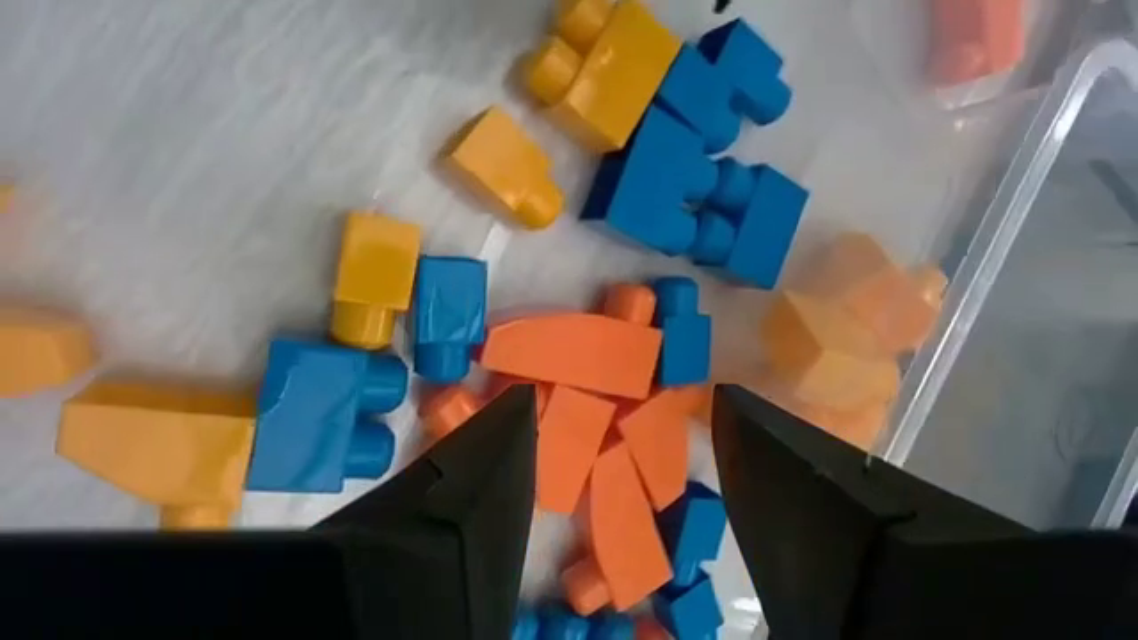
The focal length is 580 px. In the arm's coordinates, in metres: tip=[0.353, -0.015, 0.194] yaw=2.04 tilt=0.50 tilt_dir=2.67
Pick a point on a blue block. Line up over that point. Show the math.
Blue block: pixel (329, 384)
Where the gripper would land: (440, 334)
Error right in the image ≈ -0.046 m
Error up in the image ≈ -0.020 m
Image right, in the arm's axes = (cos(yaw), sin(yaw)) = (cos(2.04), sin(2.04)) = (-0.452, 0.892)
Image up, in the arm's axes = (-sin(yaw), cos(yaw)) = (-0.892, -0.452)
Move = error right × image right + error up × image up = -0.046 × (-0.452, 0.892) + (-0.020) × (-0.892, -0.452) = (0.039, -0.032) m
New position = tip + move = (0.353, -0.015) + (0.039, -0.032) = (0.392, -0.047) m
Distance to move = √(0.039² + (-0.032)²) = 0.050 m
Already lined up (within 0.02 m)? 0.050 ≥ 0.02, so no
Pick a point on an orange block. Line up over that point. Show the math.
Orange block: pixel (591, 352)
Where the gripper would land: (440, 334)
Error right in the image ≈ 0.076 m
Error up in the image ≈ -0.012 m
Image right, in the arm's axes = (cos(yaw), sin(yaw)) = (cos(2.04), sin(2.04)) = (-0.452, 0.892)
Image up, in the arm's axes = (-sin(yaw), cos(yaw)) = (-0.892, -0.452)
Move = error right × image right + error up × image up = 0.076 × (-0.452, 0.892) + (-0.012) × (-0.892, -0.452) = (-0.024, 0.073) m
New position = tip + move = (0.353, -0.015) + (-0.024, 0.073) = (0.329, 0.058) m
Distance to move = √((-0.024)² + 0.073²) = 0.077 m
Already lined up (within 0.02 m)? 0.077 ≥ 0.02, so no
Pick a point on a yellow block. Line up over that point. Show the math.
Yellow block: pixel (381, 239)
Where the gripper would land: (440, 334)
Error right in the image ≈ -0.025 m
Error up in the image ≈ 0.041 m
Image right, in the arm's axes = (cos(yaw), sin(yaw)) = (cos(2.04), sin(2.04)) = (-0.452, 0.892)
Image up, in the arm's axes = (-sin(yaw), cos(yaw)) = (-0.892, -0.452)
Move = error right × image right + error up × image up = -0.025 × (-0.452, 0.892) + 0.041 × (-0.892, -0.452) = (-0.025, -0.041) m
New position = tip + move = (0.353, -0.015) + (-0.025, -0.041) = (0.328, -0.056) m
Distance to move = √((-0.025)² + (-0.041)²) = 0.048 m
Already lined up (within 0.02 m)? 0.048 ≥ 0.02, so no
